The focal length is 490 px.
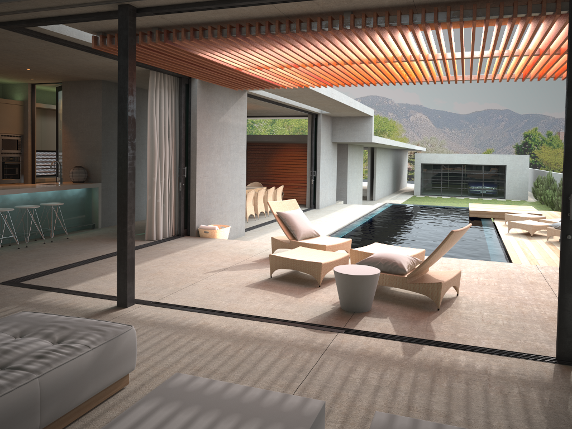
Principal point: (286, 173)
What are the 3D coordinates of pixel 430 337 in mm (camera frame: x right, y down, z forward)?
(1247, 1415, 4245)

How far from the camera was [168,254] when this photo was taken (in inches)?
296

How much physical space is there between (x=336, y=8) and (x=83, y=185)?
6.61 metres

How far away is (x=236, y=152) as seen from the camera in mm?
10679

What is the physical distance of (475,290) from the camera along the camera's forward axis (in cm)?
579

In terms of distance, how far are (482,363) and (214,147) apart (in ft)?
22.9

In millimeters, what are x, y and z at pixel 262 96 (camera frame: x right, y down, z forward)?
(-588, -1887, 12232)

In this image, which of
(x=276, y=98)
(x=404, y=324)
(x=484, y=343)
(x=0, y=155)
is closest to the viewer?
(x=484, y=343)

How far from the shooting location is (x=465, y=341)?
417cm

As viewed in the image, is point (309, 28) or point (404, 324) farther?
point (309, 28)

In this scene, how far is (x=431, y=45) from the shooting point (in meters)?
5.48

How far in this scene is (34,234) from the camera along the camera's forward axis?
8.57 meters

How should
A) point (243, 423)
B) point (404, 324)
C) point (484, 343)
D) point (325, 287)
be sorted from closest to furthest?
point (243, 423) < point (484, 343) < point (404, 324) < point (325, 287)

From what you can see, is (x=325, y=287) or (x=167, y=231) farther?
(x=167, y=231)

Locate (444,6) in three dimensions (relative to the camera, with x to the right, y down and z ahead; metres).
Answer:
(1.50, -1.57, 4.67)

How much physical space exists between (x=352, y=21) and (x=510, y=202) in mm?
26860

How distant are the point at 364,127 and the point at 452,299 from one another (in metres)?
12.7

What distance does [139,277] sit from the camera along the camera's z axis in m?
6.09

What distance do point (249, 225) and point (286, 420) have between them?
1019 centimetres

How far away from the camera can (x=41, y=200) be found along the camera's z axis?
8.69 m

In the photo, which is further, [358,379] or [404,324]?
[404,324]

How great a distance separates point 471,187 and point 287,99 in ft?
71.0

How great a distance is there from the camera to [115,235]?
29.6ft
